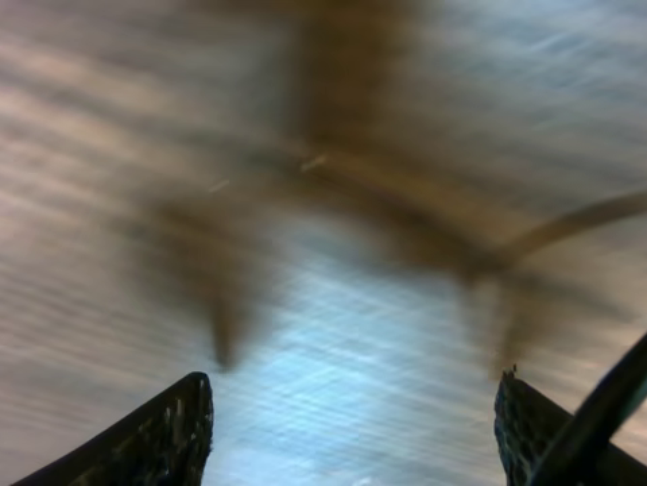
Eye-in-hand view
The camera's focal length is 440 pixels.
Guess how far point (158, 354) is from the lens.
107 millimeters
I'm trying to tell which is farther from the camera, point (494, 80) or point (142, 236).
point (142, 236)
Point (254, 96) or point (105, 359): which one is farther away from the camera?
point (105, 359)
